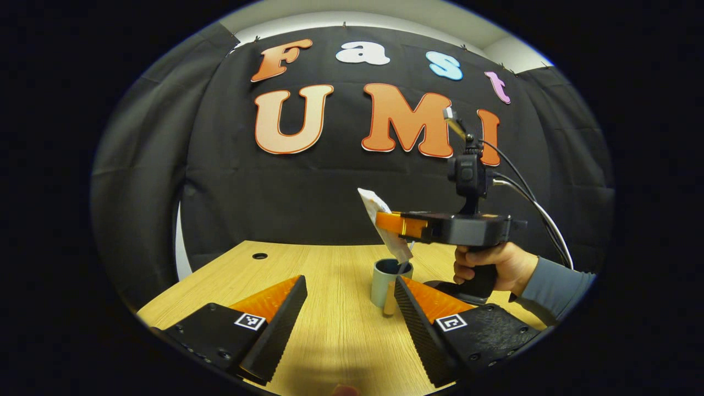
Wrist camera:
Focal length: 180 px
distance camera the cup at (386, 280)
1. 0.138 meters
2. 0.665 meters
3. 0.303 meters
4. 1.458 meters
3
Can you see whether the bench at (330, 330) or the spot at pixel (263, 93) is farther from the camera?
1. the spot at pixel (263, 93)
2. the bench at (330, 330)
1
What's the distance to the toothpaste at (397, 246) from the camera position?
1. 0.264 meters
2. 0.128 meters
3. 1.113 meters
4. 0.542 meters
1
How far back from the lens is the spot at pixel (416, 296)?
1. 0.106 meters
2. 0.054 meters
1
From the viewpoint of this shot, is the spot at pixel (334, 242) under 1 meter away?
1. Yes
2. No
1
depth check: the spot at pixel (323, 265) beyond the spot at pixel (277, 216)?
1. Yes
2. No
2
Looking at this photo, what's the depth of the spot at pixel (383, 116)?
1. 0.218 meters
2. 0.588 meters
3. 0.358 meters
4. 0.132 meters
2
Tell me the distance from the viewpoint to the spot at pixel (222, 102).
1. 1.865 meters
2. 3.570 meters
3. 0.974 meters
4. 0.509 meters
4
